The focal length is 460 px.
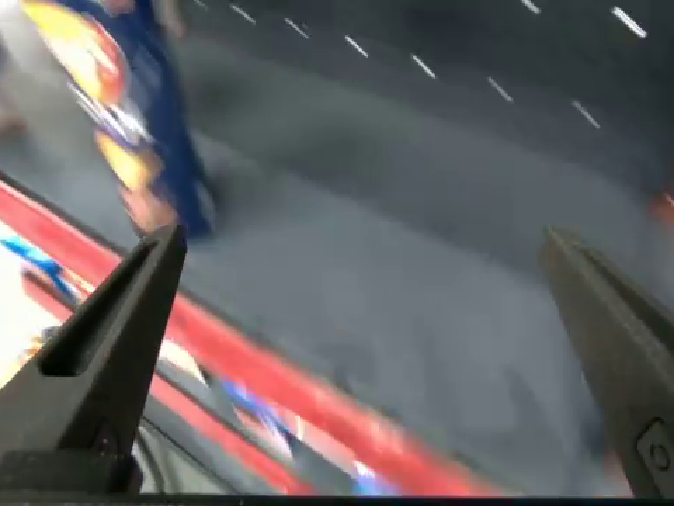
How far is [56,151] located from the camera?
16.60 inches

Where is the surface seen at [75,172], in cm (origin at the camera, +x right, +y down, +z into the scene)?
(-23.1, -7.1, 40.2)

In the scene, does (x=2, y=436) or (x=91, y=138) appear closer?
(x=2, y=436)

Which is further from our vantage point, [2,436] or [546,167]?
[546,167]

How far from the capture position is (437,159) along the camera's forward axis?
1.334 ft

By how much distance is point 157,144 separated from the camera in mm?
287

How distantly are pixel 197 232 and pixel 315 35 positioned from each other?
0.247 m

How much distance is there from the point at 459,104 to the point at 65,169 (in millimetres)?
365

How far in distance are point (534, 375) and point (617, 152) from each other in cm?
22.8

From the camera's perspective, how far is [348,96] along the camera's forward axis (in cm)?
46.6

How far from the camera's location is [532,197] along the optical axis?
0.376 m

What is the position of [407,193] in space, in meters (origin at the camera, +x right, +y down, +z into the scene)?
(0.058, -0.049, 0.381)

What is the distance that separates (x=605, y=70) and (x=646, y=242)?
137 mm

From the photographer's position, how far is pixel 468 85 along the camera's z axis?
0.421 meters

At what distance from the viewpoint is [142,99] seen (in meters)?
0.266

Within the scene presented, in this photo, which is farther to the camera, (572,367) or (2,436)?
(572,367)

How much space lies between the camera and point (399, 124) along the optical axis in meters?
0.439

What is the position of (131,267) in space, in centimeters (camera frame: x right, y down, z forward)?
(-4.5, 0.3, 9.9)

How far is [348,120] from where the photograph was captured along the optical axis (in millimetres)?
441

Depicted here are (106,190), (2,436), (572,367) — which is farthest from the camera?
(106,190)

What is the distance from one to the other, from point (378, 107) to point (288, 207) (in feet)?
0.513

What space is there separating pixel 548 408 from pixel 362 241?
0.166m

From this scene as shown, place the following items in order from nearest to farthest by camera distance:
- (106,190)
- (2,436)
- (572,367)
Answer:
1. (2,436)
2. (572,367)
3. (106,190)
